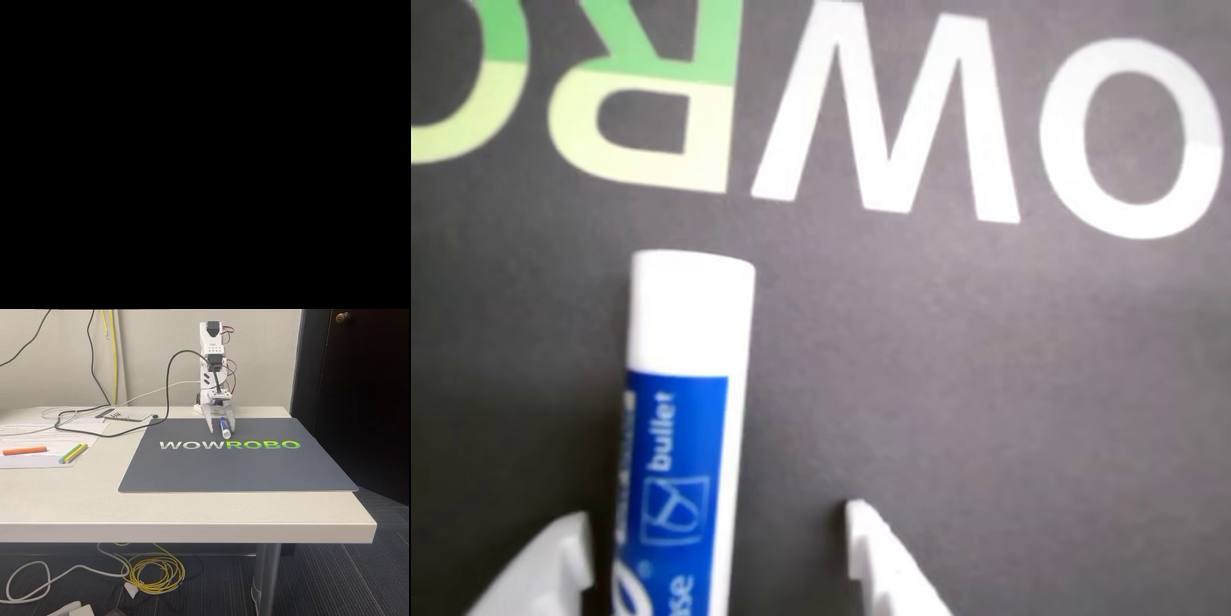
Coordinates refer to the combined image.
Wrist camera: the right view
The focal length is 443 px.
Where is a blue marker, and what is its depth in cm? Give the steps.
Location: (683, 423)
Edges: (623, 431), (740, 439)
Size in the image = √((740 − 623)² + (439 − 431)²) = 117 px
True size ≈ 1.7 cm
Depth = focal length × true size / size in the image = 443 × 1.7 / 117 = 6.4 cm
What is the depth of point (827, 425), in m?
0.085
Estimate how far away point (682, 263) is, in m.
0.066
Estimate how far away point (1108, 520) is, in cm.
8.8
